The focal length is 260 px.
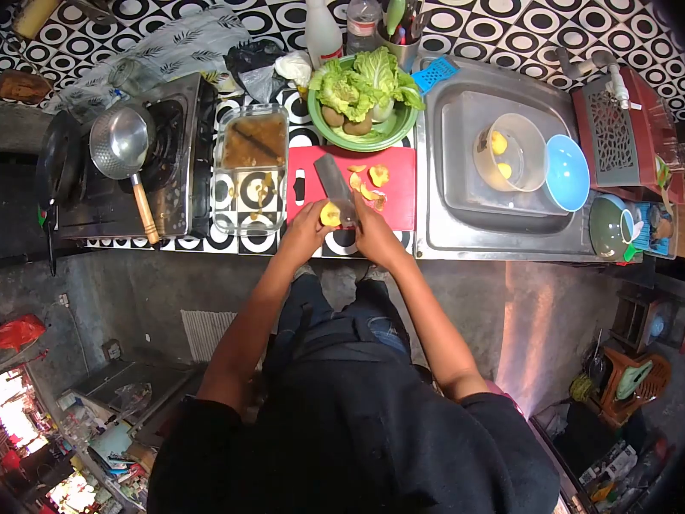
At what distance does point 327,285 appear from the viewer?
4.585ft

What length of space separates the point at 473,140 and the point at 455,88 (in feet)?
0.560

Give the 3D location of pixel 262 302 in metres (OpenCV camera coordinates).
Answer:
(-0.134, 0.077, 0.427)

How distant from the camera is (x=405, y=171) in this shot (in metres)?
0.542

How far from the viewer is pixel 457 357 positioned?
1.237 feet

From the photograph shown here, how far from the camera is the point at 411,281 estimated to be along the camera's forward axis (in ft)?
1.370

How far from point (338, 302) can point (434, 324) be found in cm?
105.6

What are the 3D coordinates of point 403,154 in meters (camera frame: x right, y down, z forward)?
(0.136, -0.224, 0.535)

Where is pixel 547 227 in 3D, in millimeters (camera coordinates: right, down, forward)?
(545, -73, 537)

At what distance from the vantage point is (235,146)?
53.7 centimetres

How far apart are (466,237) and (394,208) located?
0.602 ft

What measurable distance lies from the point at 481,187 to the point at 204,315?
1624mm

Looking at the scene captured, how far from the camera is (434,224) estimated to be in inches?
21.84

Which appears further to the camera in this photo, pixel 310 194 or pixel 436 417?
pixel 310 194

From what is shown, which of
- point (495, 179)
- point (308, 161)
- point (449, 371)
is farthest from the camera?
point (308, 161)

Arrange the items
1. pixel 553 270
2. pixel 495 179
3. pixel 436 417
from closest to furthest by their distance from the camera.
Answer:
pixel 436 417
pixel 495 179
pixel 553 270

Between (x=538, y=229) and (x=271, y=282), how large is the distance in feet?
2.121

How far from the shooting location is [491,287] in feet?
4.558

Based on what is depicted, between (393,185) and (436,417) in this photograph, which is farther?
(393,185)

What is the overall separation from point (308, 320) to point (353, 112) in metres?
0.471

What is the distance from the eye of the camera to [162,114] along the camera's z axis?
0.433 metres

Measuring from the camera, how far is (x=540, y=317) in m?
1.428

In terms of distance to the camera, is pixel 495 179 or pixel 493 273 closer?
pixel 495 179
